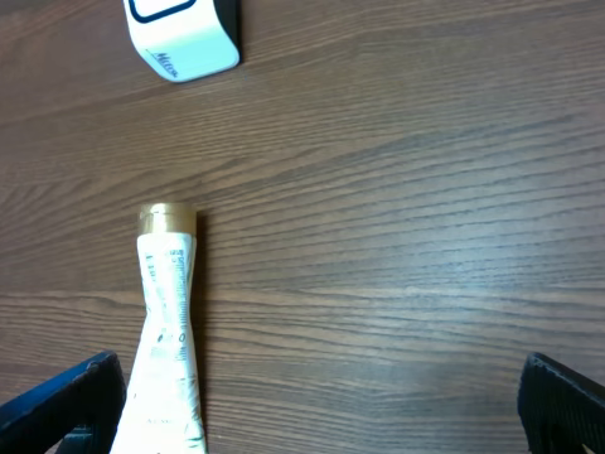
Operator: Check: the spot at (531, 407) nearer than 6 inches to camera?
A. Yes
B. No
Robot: A
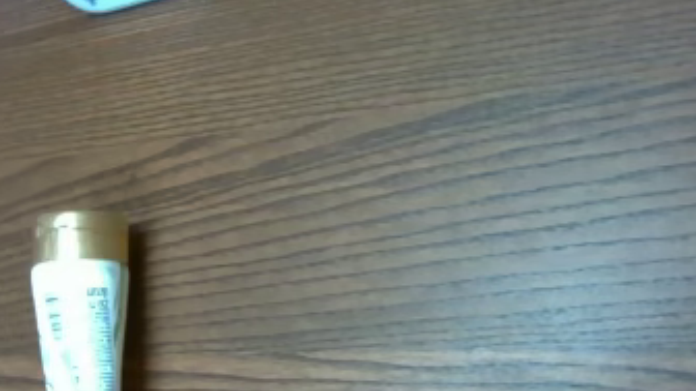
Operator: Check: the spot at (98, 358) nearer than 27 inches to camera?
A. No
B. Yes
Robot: B
